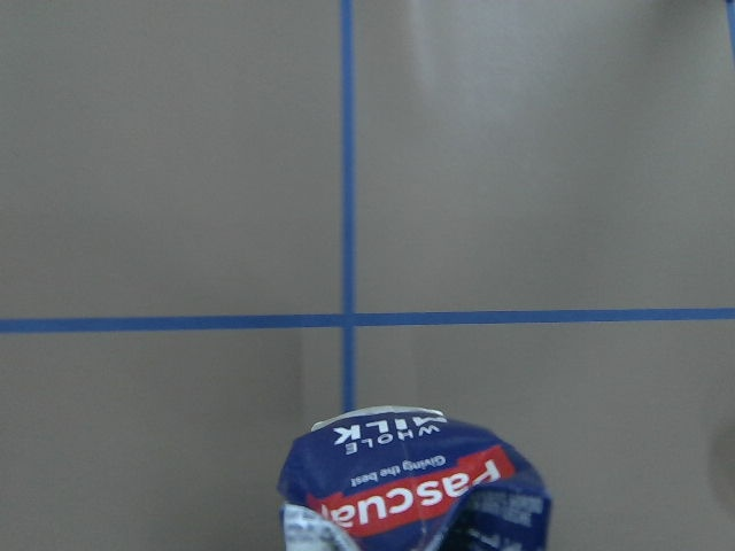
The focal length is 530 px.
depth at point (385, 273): 42.2 centimetres
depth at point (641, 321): 45.8 centimetres
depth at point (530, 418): 42.6 centimetres
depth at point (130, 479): 36.6 centimetres
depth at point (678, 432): 44.9 centimetres
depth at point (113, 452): 36.6 centimetres
